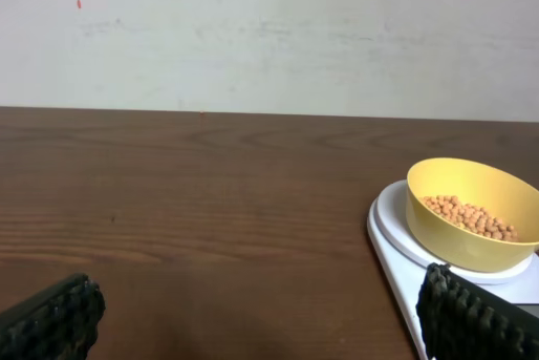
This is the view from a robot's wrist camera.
how far do I still have to push forward to be even with the scale at (527, 284)
Answer in centimetres. Round it. Answer: 15
The scale at (527, 284) - right of the hand or not? Answer: Yes
Would moving the gripper 30 cm in its pointing direction leave it still before the bowl at (486, 187)? Answer: No
gripper to the bowl at (486, 187): go left or go right? Answer: right
